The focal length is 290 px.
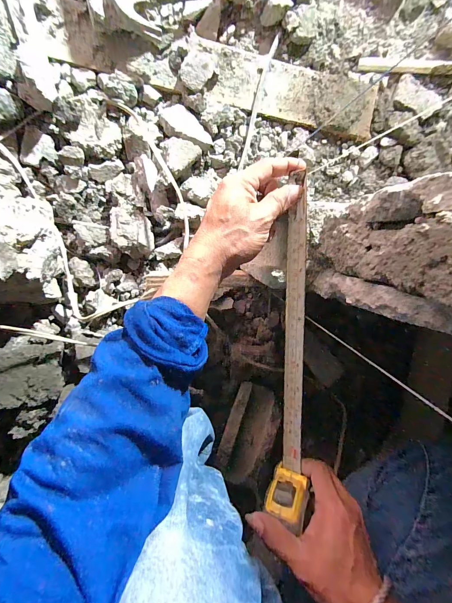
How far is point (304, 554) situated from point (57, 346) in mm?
423

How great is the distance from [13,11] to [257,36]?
408 mm

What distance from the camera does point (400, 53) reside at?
0.567m

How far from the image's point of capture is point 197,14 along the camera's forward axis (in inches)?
19.76

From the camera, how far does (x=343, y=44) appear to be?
0.552m

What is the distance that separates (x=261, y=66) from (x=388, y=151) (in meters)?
0.299

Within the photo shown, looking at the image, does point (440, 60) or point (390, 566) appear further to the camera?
point (440, 60)

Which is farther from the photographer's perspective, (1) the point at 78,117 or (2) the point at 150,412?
(1) the point at 78,117

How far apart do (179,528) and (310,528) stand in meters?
0.151

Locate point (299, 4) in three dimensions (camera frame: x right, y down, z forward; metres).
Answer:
(0.135, -0.545, 0.503)

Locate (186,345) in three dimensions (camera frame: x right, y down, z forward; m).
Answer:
(-0.033, 0.035, 0.242)

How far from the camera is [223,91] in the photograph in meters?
0.522

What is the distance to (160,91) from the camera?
1.689 feet

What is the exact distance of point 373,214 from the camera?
0.232m

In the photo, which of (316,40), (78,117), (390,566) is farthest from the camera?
(316,40)

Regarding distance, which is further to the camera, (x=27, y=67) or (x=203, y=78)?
(x=203, y=78)

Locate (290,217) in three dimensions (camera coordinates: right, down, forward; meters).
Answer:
(0.065, -0.086, 0.292)

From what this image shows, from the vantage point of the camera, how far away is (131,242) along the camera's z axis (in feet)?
1.681

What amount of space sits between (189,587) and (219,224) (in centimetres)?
24.3

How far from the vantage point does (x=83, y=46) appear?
0.483 meters

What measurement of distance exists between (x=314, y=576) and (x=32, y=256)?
0.506 meters

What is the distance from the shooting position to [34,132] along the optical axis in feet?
1.604

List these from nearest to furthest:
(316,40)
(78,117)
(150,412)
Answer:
(150,412) < (78,117) < (316,40)
